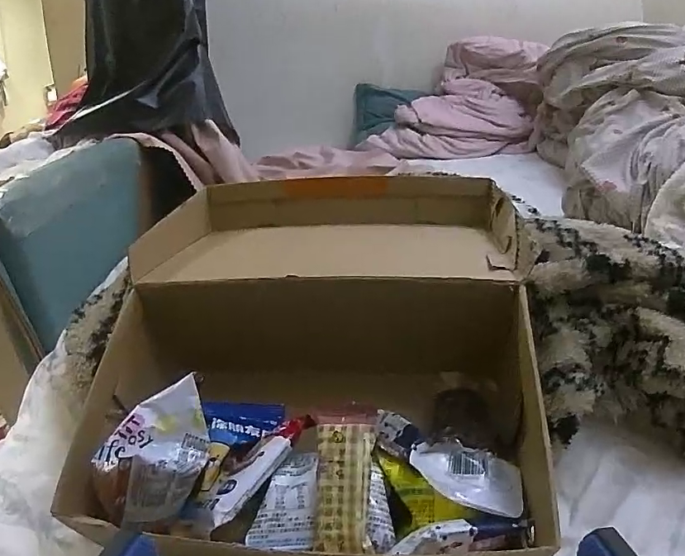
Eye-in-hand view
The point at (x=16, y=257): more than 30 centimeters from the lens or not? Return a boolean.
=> true
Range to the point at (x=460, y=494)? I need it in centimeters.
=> That's 26.0 centimeters.
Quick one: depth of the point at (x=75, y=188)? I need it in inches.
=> About 27.4 inches.
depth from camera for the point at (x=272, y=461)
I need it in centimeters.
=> 29.6 centimeters.
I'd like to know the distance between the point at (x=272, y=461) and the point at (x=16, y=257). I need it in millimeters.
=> 475 millimeters
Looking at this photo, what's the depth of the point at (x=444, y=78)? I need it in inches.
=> 60.6 inches.
